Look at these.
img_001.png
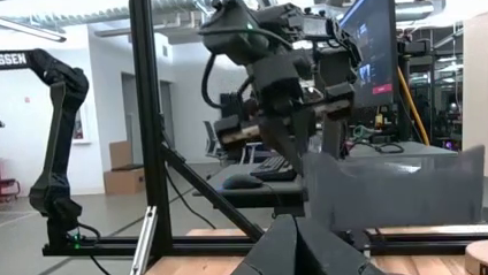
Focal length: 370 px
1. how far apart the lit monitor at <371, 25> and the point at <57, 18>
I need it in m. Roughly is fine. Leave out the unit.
4.9
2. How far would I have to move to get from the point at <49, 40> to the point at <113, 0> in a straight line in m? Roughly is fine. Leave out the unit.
1.3
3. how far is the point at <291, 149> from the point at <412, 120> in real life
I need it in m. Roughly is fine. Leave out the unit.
1.1
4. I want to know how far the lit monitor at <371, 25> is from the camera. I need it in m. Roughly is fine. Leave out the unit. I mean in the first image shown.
1.2
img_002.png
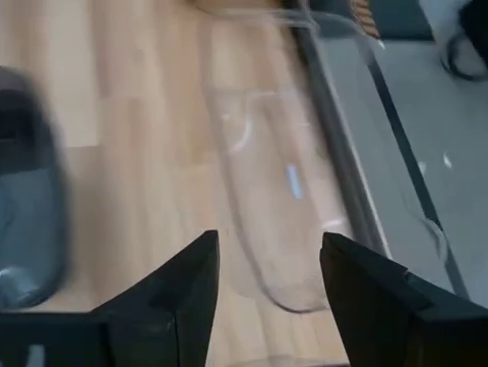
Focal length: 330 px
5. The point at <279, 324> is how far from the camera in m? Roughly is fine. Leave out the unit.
0.3
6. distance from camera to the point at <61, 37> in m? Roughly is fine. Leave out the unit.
0.4
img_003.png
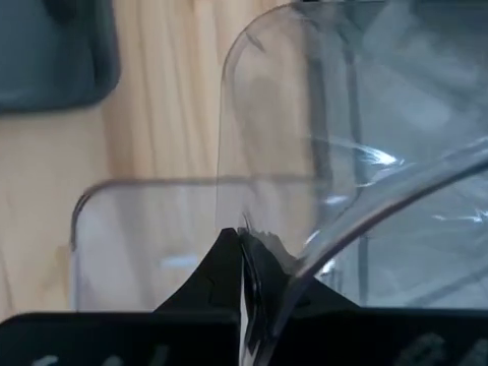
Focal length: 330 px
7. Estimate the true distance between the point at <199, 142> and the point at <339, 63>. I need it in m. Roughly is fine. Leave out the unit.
0.2
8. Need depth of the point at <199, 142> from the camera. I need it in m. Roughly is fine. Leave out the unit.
0.4
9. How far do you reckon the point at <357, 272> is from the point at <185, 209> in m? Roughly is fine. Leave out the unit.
0.2
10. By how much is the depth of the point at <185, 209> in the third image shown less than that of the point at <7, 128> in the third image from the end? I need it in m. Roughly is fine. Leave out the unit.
4.8
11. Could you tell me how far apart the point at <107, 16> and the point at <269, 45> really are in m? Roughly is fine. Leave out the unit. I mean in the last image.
0.2
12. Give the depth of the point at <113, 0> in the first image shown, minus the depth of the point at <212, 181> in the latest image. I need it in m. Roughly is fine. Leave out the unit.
4.5
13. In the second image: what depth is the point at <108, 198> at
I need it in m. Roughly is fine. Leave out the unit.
0.3
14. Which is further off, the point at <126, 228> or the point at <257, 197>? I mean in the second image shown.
point at <257, 197>
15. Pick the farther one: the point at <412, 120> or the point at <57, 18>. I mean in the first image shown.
point at <57, 18>
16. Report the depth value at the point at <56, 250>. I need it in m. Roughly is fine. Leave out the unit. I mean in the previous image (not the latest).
0.3
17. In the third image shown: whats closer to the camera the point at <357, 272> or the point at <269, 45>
point at <357, 272>
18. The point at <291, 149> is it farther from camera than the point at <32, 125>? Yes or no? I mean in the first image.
no
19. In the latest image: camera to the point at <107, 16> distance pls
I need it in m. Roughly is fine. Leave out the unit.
0.3
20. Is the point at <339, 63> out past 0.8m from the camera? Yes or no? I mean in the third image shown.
no
